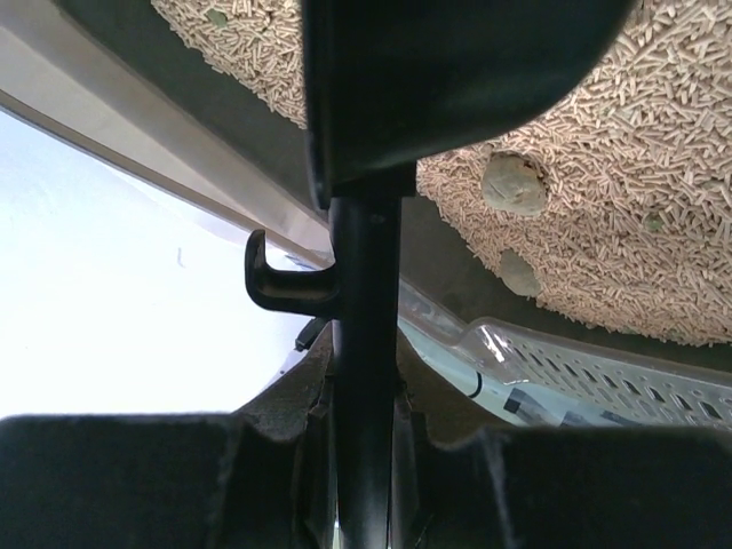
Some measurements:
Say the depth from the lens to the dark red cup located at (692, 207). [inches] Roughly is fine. I don't see a dark red cup.
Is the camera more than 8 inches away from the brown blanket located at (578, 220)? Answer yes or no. I can't answer that: there isn't a brown blanket in the photo.
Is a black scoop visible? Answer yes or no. Yes
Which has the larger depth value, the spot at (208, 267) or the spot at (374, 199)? The spot at (208, 267)
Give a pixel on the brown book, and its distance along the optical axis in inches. I don't see the brown book anywhere in the frame.
